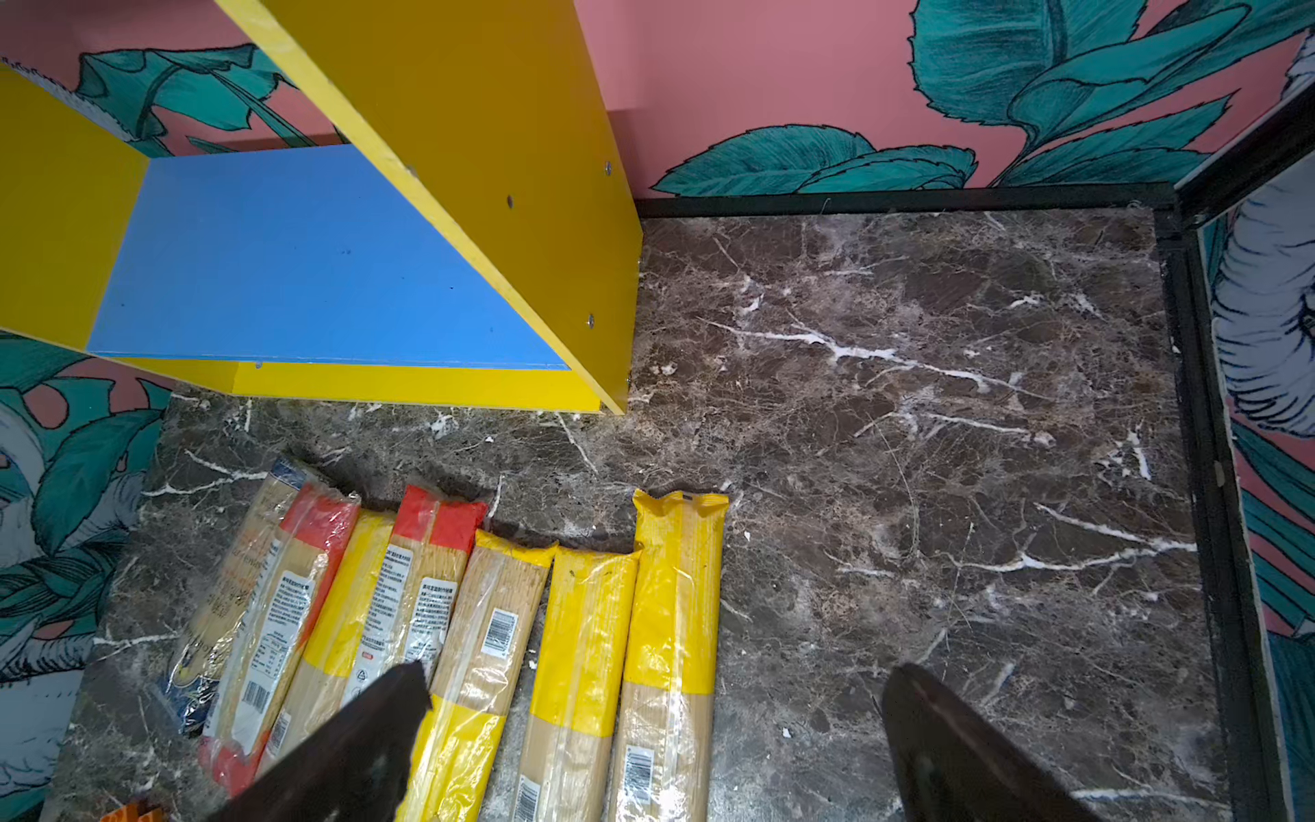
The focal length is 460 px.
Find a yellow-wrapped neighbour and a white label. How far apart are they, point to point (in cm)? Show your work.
Yellow-wrapped neighbour: at (582, 655), depth ≈ 41.4 cm
White label: at (290, 606), depth ≈ 45.4 cm
Offset across the image ≈ 29.6 cm
Depth offset = 45.4 − 41.4 = 4.0 cm
Total distance = √(offset across the image² + depth offset²) = √(29.6² + 4.0²) = 29.9 cm
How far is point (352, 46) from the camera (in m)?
0.140
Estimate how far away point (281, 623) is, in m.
0.454
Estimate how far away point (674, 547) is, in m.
0.419
